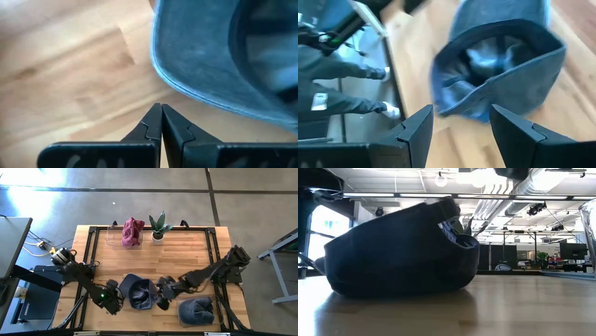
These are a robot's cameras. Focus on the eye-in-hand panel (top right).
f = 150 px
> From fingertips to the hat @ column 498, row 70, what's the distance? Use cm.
17.3 centimetres
